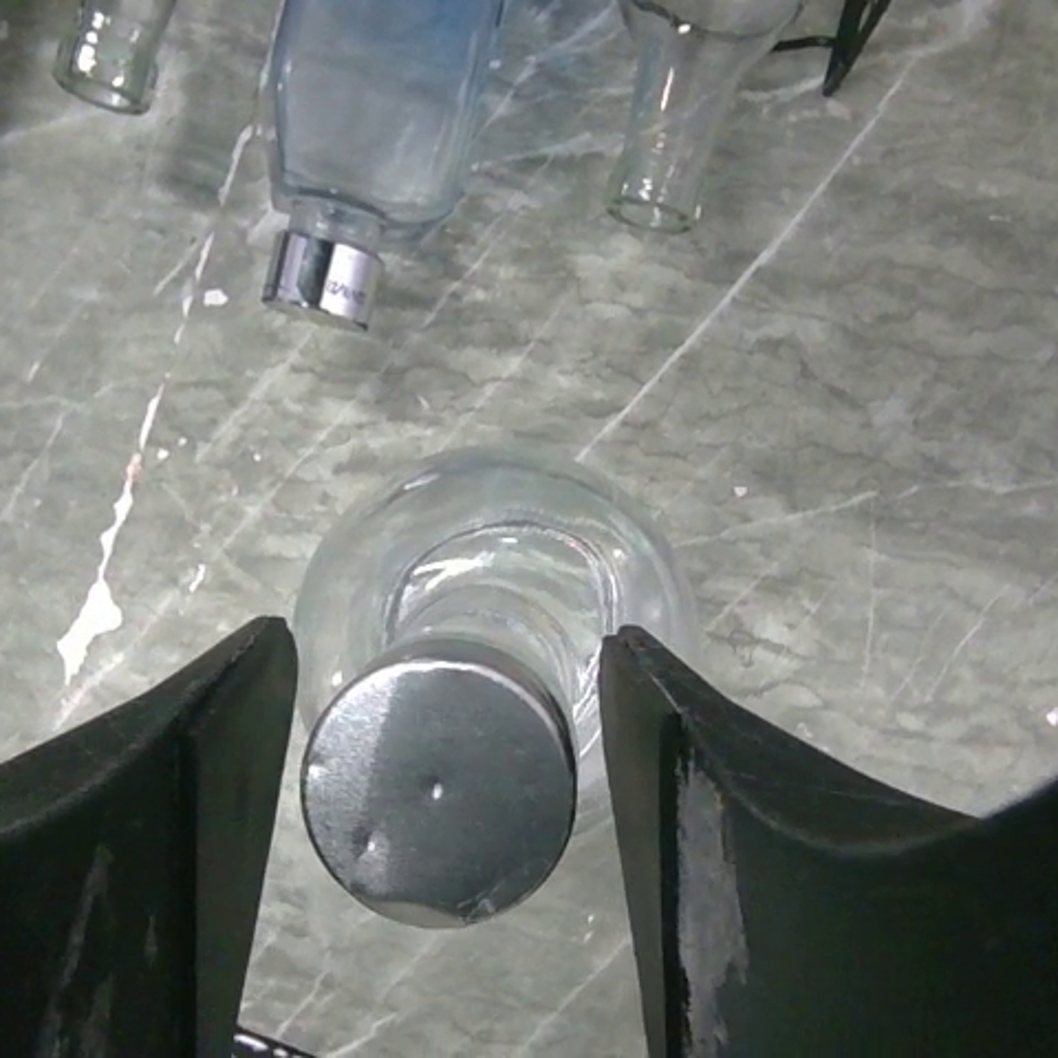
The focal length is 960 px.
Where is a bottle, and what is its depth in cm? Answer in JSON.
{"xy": [380, 65], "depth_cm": 27.5}
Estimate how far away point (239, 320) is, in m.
0.350
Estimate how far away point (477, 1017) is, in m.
0.350
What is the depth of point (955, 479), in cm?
33.2
